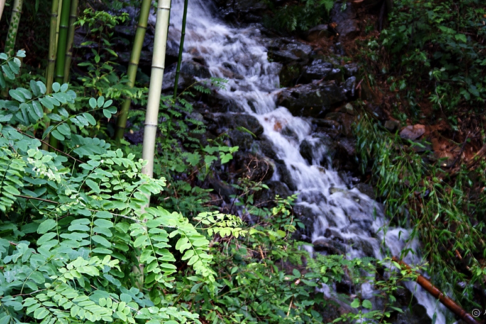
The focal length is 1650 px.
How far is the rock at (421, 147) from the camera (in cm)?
1280.0
